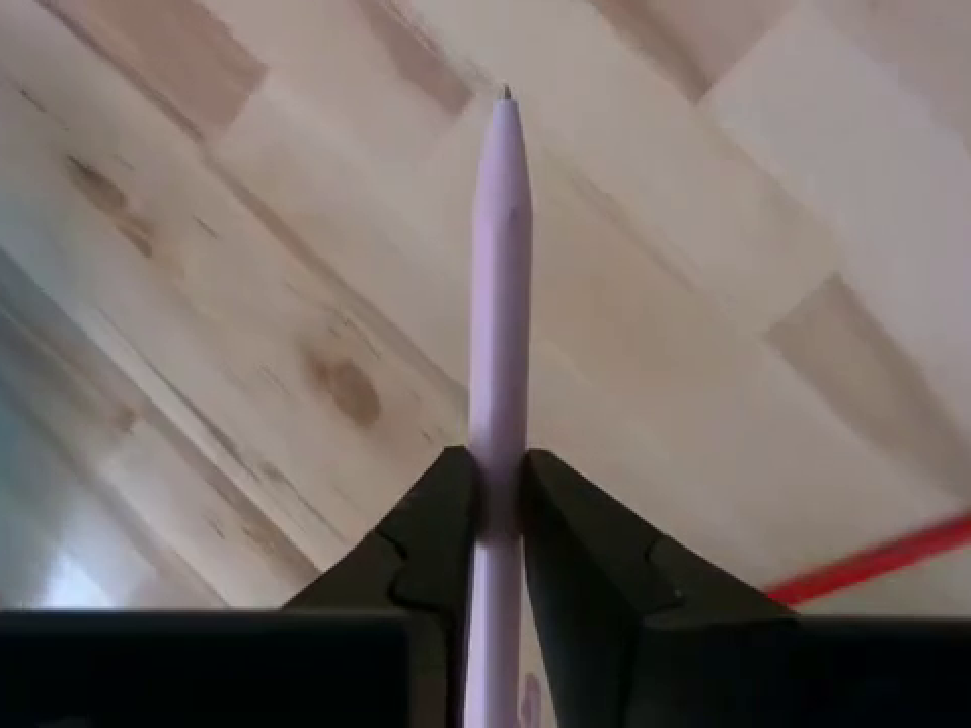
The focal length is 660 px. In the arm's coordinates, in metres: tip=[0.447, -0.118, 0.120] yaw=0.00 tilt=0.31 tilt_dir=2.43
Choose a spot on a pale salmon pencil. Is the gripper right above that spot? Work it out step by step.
Pale salmon pencil: pixel (501, 321)
Going straight down, the gripper lands at: (564, 369)
Offset right in the image ≈ 0.000 m
Offset up in the image ≈ 0.028 m
Image right, in the arm's axes = (cos(yaw), sin(yaw)) = (cos(0.00), sin(0.00)) = (1.000, 0.000)
Image up, in the arm's axes = (-sin(yaw), cos(yaw)) = (0.000, 1.000)
Move = offset right × image right + offset up × image up = 0.000 × (1.000, 0.000) + 0.028 × (0.000, 1.000) = (0.000, 0.028) m
New position = tip + move = (0.447, -0.118) + (0.000, 0.028) = (0.447, -0.090) m
Length of the move = √(0.000² + 0.028²) = 0.028 m
Lined up (within 0.02 m)? 0.028 ≥ 0.02, so no
